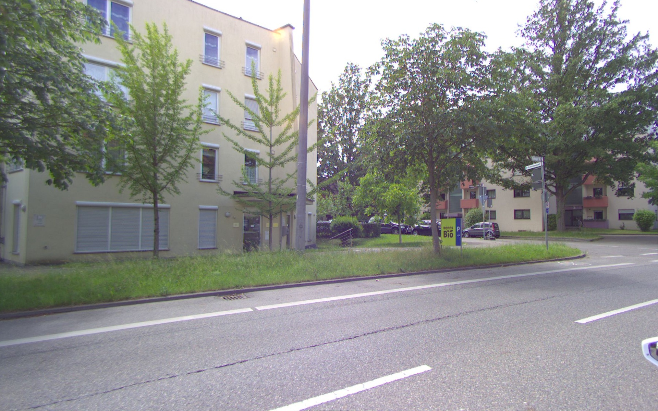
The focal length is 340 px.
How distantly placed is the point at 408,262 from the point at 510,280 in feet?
9.92

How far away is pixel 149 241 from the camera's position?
1558 cm

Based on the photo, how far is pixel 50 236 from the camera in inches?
529

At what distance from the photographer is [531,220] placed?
41753mm

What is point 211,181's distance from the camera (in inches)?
677

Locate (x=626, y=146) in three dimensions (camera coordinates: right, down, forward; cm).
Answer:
(2385, -476, 2731)

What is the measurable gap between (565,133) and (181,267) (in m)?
30.3

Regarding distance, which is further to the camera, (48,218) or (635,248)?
(635,248)

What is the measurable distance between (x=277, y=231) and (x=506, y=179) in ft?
98.5

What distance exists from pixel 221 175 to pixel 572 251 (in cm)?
1682

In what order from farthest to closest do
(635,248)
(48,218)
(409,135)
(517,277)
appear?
(635,248) → (48,218) → (409,135) → (517,277)

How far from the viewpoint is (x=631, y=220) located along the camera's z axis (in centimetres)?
3918

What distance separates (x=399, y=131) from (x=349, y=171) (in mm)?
31837

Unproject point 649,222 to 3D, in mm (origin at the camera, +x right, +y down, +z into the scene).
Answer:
(38236, 1728, 40511)

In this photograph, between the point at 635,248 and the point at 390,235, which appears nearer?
the point at 635,248

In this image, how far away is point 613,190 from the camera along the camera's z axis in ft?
133

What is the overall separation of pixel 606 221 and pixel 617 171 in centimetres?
1177

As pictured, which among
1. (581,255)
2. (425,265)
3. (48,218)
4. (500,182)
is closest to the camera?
(425,265)

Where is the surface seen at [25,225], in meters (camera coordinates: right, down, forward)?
(-11.79, 0.65, 12.99)

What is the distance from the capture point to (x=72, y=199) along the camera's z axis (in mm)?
13854

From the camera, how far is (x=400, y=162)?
1186cm

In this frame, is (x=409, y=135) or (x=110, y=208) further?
(x=110, y=208)

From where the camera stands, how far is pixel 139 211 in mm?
15381
